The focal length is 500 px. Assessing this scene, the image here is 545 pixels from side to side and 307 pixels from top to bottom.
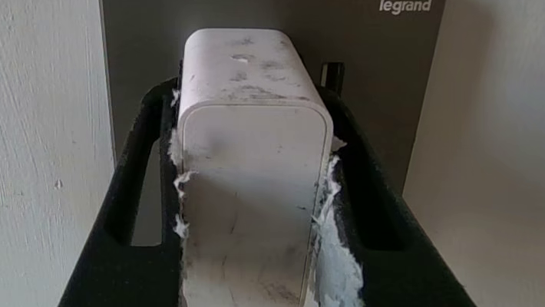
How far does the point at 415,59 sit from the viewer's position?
0.136 metres

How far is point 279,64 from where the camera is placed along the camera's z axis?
0.108 m

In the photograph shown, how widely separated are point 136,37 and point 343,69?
0.055m

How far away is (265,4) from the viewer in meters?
0.124

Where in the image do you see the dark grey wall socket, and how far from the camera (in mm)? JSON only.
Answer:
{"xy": [136, 35], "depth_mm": 123}

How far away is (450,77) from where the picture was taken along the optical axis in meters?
0.147

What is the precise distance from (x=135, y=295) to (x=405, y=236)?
0.146 ft

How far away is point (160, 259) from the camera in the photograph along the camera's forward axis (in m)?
0.079

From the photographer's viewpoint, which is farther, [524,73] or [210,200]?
[524,73]

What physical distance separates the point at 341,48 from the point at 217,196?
0.056m

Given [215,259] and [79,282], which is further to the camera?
[215,259]

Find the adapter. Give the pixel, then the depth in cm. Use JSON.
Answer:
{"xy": [252, 173], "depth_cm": 9.9}

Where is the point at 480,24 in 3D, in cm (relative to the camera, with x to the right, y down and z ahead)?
(5.5, -3.5, 14.1)

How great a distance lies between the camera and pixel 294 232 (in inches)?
4.18

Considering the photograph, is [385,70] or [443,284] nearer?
[443,284]

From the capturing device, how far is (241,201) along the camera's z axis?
0.101m

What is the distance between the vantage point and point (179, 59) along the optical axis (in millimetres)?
128

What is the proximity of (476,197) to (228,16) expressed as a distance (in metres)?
0.100

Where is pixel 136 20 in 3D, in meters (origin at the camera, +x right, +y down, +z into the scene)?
(-0.035, -0.034, 0.121)
